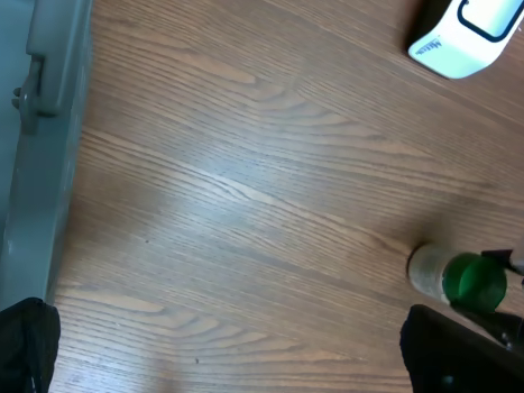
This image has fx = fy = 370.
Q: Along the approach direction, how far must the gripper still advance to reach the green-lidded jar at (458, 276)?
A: In the pointing direction, the distance still to close between the jaws and the green-lidded jar at (458, 276) is 25.0 centimetres.
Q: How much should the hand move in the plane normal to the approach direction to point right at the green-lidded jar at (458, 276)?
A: To line the gripper up with the green-lidded jar at (458, 276) in its own frame, it should move 25.7 centimetres right and 19.0 centimetres down.
